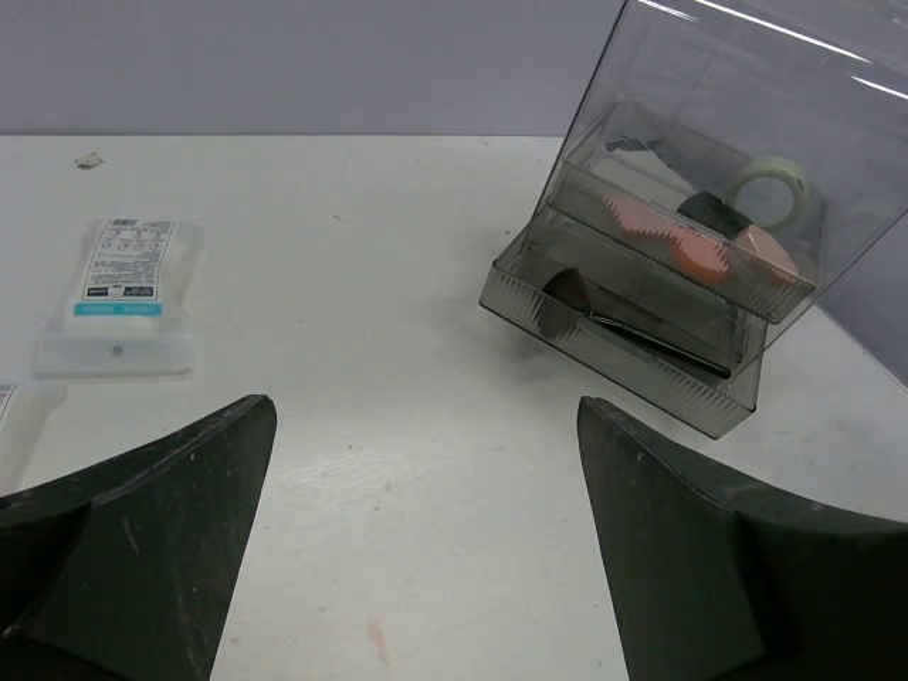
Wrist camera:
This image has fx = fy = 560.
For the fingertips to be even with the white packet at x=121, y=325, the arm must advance 0.20 meters.
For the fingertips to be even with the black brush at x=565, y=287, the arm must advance 0.29 meters.
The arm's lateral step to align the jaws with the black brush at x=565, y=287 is 0.12 meters to the right.
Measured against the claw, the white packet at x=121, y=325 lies left.
